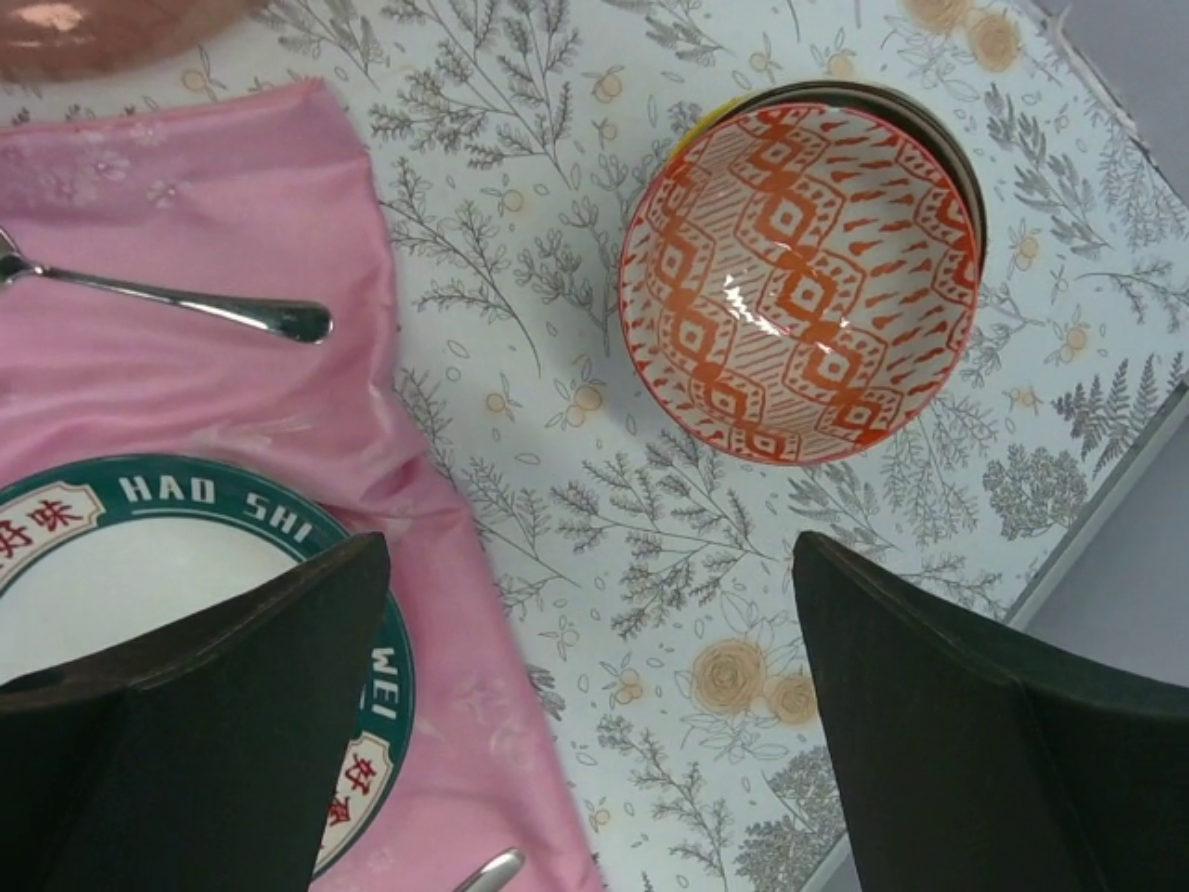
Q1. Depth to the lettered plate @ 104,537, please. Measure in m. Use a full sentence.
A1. The lettered plate @ 104,537 has a depth from the camera of 0.291 m.

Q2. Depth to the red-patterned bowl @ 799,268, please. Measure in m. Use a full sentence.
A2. The red-patterned bowl @ 799,268 has a depth from the camera of 0.282 m.

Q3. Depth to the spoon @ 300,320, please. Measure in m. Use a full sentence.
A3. The spoon @ 300,320 has a depth from the camera of 0.304 m.

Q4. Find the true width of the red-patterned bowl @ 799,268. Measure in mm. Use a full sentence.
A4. The breadth of the red-patterned bowl @ 799,268 is about 116 mm.

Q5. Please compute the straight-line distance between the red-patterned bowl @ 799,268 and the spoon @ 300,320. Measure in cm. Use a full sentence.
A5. distance from the red-patterned bowl @ 799,268 to the spoon @ 300,320 is roughly 20.5 cm

